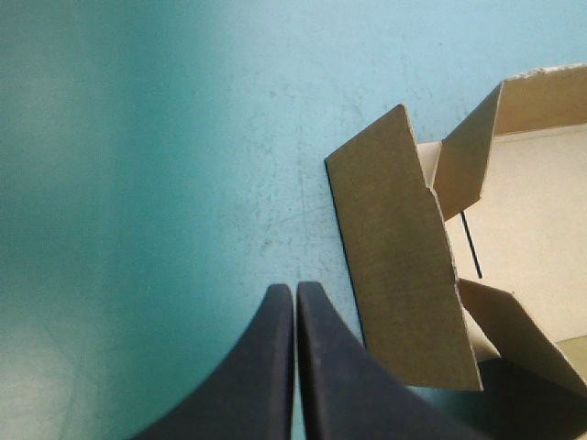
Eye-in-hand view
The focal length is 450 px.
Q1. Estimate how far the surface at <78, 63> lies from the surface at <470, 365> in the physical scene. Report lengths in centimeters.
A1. Approximately 35.3 centimeters

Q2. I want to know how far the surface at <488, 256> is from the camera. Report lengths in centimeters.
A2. Approximately 36.6 centimeters

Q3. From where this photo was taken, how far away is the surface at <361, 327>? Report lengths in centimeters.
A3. Approximately 34.6 centimeters

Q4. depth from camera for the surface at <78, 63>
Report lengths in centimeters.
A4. Approximately 36.6 centimeters

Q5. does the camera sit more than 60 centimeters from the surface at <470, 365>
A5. No

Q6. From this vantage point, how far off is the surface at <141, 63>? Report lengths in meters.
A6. Approximately 0.373 meters

